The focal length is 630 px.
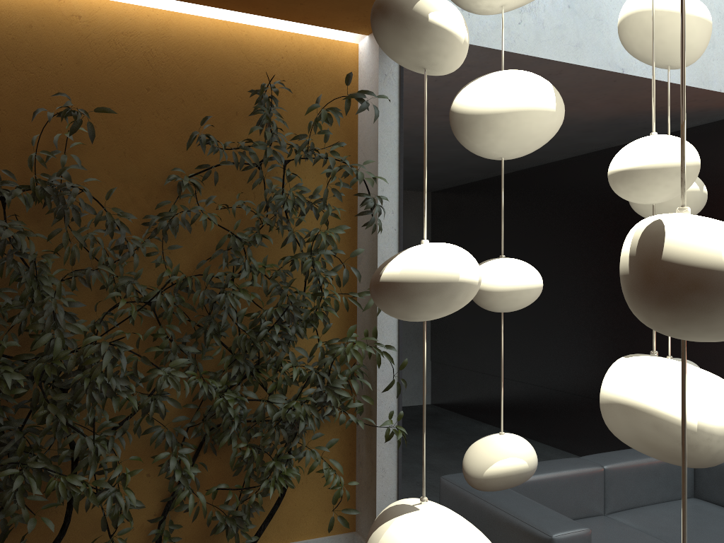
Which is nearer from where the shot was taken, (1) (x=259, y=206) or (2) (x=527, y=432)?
(1) (x=259, y=206)

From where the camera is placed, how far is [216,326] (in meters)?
2.87

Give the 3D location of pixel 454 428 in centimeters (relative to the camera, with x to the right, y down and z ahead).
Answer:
(109, 185, 741)

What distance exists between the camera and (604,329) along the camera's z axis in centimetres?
595

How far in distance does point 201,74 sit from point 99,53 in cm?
46

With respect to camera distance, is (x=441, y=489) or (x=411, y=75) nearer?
(x=441, y=489)

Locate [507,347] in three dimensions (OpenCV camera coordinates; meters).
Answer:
(1.69, 0.88, 7.29)

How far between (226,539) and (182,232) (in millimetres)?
1500

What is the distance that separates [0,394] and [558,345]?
17.6 feet

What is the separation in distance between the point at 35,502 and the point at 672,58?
294cm

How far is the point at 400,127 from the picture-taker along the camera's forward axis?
3.17 metres

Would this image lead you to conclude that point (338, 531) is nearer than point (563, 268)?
Yes

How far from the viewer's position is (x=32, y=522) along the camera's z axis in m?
2.39

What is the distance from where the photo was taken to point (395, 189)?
10.4 feet

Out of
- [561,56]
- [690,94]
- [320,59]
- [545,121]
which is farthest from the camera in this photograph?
[690,94]

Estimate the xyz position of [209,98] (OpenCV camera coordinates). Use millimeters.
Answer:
(-738, -837, 3035)

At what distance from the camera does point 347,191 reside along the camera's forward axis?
10.9 feet

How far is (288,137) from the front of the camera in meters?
3.20

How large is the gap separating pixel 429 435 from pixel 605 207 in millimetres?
3109

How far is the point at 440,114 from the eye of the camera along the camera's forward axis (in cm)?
476

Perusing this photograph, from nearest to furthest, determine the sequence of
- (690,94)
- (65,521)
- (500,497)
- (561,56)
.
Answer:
(65,521) < (500,497) < (561,56) < (690,94)

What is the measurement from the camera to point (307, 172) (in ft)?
10.6

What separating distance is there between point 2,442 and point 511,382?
5.72m
